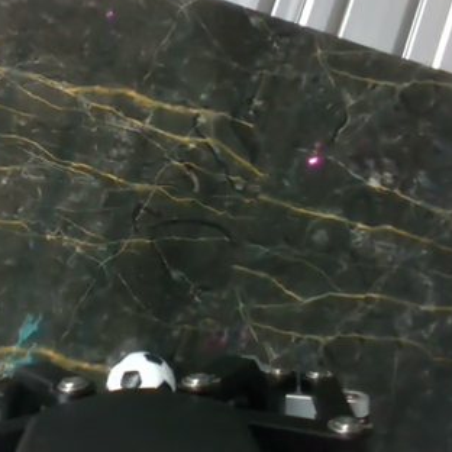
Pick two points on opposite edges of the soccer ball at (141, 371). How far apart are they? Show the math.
True span ≈ 3.1 cm
Edge pixels: (110, 371), (171, 371)
Span in pixels = 171 − 110 = 61 px
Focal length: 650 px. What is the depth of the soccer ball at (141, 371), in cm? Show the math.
Distance = focal length × true span / span in pixels = 650 × 3.1 / 61 = 33.0 cm
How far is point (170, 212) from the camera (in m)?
0.358
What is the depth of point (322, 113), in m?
0.365
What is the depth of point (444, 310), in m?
0.367
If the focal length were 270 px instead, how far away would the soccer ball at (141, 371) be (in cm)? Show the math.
Distance = focal length × true span / span in pixels = 270 × 3.1 / 61 = 13.7 cm
